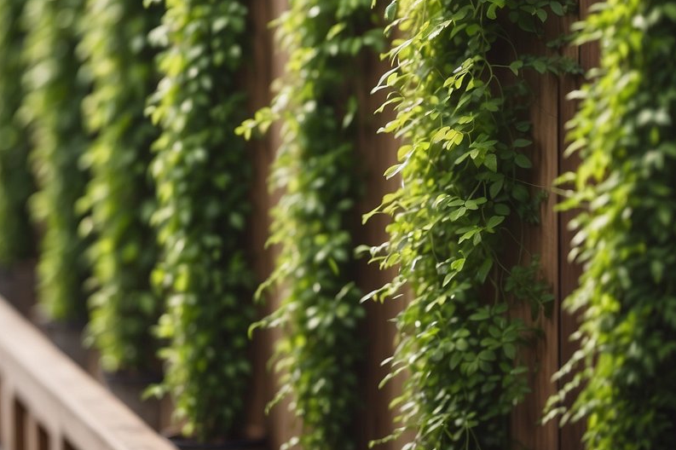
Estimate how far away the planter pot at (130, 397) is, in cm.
467.6
